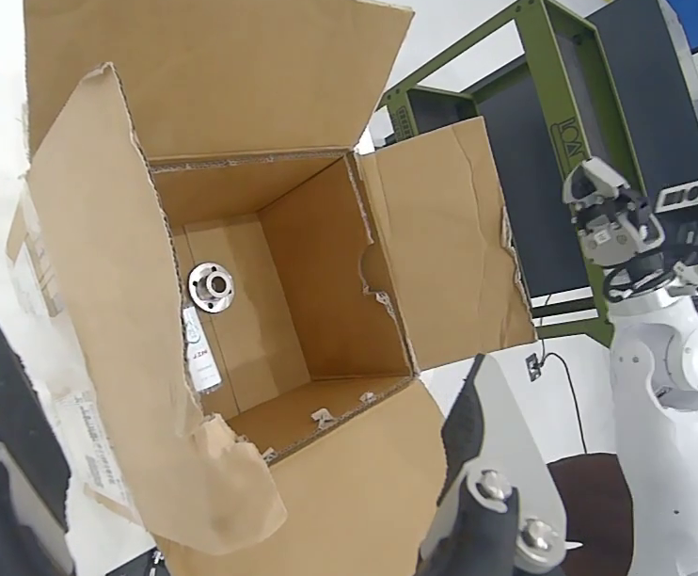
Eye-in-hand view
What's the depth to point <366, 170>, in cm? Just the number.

46.7

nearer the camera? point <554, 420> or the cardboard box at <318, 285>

cardboard box at <318, 285>

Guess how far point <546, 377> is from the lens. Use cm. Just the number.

246.7

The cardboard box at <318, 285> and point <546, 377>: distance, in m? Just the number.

2.244

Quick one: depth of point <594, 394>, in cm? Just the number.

287.2

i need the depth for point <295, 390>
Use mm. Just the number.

528

